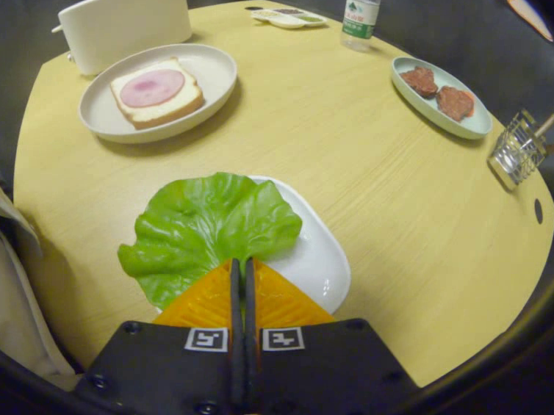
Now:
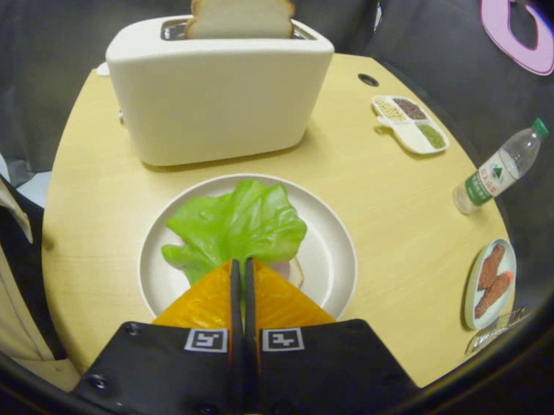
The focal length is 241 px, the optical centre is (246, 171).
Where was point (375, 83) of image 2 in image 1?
[260, 8]
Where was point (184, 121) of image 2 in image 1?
[110, 32]
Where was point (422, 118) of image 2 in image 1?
[300, 13]
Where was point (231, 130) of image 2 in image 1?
[138, 32]
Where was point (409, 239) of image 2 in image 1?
[299, 63]
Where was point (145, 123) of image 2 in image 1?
[88, 38]
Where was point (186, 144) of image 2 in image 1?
[114, 48]
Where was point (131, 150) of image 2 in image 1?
[82, 77]
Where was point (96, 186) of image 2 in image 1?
[61, 99]
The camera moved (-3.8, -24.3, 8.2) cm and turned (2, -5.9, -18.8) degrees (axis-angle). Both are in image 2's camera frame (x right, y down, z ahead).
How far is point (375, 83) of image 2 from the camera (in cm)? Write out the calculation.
Match in image 1: (260, 8)
Lens distortion: too large to triangulate
Depth by eye ≈ 47.5 cm
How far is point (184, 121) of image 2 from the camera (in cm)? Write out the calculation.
Match in image 1: (110, 32)
Lens distortion: too large to triangulate
Depth by eye ≈ 21.9 cm
